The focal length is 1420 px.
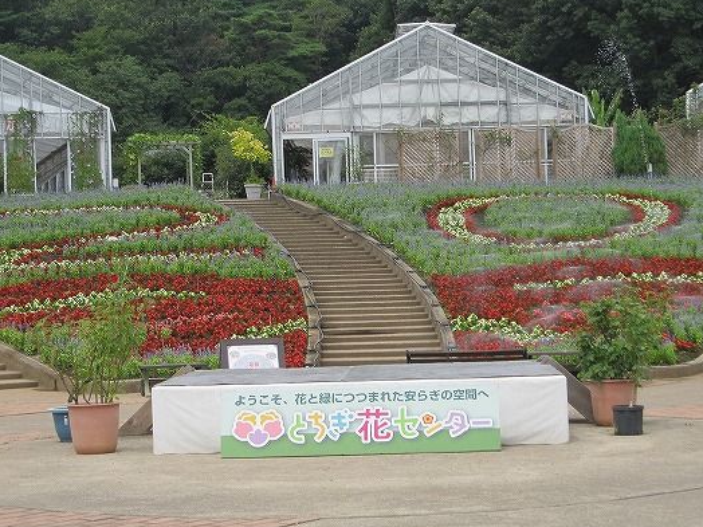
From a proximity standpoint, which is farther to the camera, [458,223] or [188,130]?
[188,130]

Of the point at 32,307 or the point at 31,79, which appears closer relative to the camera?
the point at 32,307

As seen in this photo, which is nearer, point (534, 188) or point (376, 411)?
point (376, 411)

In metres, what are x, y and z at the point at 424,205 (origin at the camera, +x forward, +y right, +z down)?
(36.41, 1.87, -1.48)

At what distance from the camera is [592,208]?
116ft

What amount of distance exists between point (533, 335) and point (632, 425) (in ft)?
32.8

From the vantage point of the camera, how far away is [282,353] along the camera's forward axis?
65.0 ft

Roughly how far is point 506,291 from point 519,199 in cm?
938

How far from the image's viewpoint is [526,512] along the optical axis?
1103 centimetres

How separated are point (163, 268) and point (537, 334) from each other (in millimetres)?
8463

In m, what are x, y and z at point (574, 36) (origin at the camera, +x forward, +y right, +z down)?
(66.87, 10.52, -10.68)

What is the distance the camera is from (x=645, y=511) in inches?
429

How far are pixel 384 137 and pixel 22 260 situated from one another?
19441 mm

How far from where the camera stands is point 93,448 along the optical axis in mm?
15215

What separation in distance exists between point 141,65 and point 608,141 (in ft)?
115

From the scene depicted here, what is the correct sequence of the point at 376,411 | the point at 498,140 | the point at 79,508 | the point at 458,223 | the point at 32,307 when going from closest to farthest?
the point at 79,508 < the point at 376,411 < the point at 32,307 < the point at 458,223 < the point at 498,140

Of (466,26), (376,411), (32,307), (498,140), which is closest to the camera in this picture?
(376,411)

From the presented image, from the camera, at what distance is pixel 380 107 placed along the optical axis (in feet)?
158

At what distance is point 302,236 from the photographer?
35036 millimetres

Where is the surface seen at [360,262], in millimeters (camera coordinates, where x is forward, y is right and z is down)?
(31767, 195, -30)

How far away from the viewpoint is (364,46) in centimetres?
7575

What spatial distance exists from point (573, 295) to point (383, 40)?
163 feet

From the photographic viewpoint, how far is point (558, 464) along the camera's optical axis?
44.5ft
